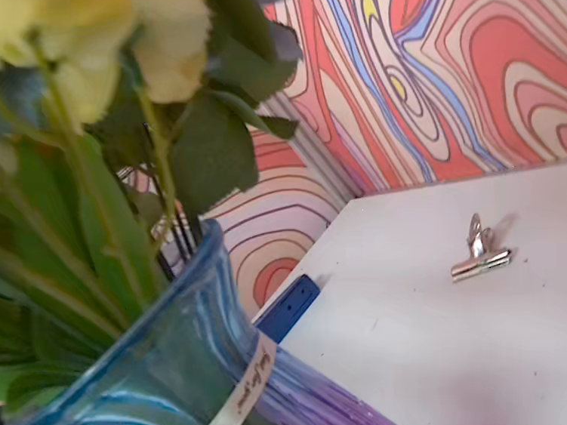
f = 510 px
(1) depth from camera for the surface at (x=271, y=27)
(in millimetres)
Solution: 191 millimetres
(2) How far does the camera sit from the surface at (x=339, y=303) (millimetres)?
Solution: 611 millimetres
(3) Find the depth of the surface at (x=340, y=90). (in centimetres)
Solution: 72.9 centimetres
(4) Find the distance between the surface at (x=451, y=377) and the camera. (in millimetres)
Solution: 378 millimetres
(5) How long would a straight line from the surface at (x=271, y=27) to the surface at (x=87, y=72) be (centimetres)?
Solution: 7.1 centimetres
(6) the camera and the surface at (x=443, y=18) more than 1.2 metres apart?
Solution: no
